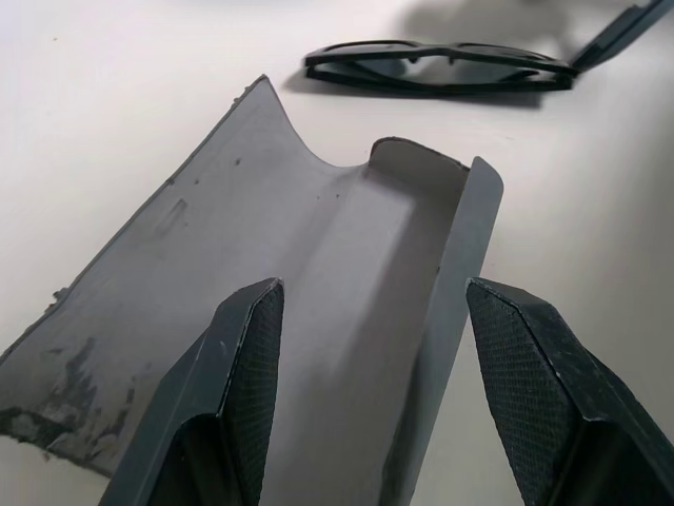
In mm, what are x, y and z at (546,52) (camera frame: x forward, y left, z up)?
(253, -127, 124)

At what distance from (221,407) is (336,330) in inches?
3.66

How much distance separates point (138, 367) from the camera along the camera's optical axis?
4.83 inches

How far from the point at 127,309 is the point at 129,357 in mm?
14

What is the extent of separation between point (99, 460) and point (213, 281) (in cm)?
6.2

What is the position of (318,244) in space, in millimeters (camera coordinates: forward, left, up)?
(171, 8, 4)

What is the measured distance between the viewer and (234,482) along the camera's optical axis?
0.216ft

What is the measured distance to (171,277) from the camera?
0.447ft

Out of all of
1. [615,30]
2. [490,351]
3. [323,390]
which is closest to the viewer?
[490,351]

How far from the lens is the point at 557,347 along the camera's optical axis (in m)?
0.068

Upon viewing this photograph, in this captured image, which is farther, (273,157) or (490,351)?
(273,157)

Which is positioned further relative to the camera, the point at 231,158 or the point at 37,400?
the point at 231,158

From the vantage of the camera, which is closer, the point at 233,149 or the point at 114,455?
the point at 114,455

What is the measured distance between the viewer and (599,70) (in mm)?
244

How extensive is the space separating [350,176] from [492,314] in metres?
0.115

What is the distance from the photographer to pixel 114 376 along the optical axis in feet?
0.388

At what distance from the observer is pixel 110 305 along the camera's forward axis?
4.76 inches

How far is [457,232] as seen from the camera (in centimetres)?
14.5

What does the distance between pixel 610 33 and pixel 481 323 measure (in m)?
0.197

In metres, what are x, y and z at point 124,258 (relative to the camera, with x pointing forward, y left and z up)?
(0.126, 0.065, -0.001)

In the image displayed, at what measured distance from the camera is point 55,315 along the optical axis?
0.110 metres

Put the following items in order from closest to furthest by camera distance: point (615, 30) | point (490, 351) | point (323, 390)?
point (490, 351)
point (323, 390)
point (615, 30)
